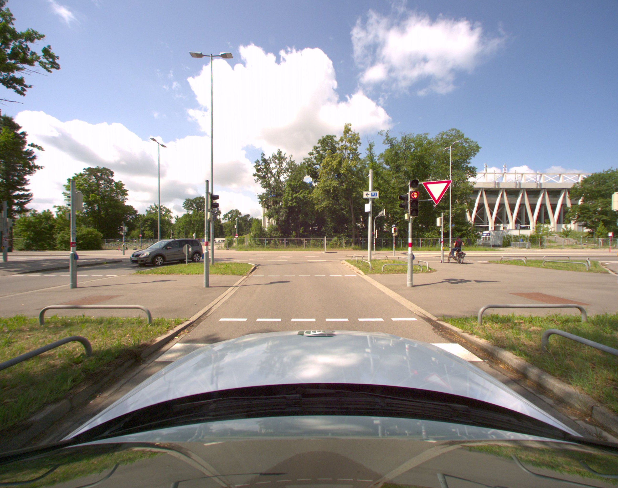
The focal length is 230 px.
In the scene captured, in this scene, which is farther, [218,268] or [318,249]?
[318,249]

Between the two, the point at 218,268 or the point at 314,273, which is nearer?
the point at 314,273

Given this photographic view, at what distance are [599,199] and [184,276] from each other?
89073mm

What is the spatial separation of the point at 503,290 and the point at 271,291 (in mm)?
6937

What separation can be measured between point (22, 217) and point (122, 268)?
45.1m

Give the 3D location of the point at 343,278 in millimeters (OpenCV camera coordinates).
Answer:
(1251, 1451, 9465)

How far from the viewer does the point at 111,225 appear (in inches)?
2466

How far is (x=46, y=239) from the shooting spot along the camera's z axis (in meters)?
39.2

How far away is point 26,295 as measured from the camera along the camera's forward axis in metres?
6.72

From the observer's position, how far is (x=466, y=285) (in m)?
7.68

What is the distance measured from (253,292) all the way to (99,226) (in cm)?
7922

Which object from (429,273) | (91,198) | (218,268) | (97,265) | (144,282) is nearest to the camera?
(144,282)

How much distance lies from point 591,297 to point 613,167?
91.3 metres

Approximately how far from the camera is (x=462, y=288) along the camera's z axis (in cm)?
732

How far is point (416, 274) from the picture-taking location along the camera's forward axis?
33.2 feet

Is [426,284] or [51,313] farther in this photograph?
[426,284]

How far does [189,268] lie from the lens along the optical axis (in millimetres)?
11657

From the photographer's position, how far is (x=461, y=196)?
43528mm

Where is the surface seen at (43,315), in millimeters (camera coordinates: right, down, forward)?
(-5320, 1420, 4565)

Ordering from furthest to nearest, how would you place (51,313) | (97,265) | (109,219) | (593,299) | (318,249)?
(109,219), (318,249), (97,265), (593,299), (51,313)

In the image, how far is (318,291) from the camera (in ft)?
23.7

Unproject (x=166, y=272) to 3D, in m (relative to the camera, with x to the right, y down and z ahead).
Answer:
(-6.86, 1.37, 10.81)

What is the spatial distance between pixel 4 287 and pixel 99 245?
44.5 m
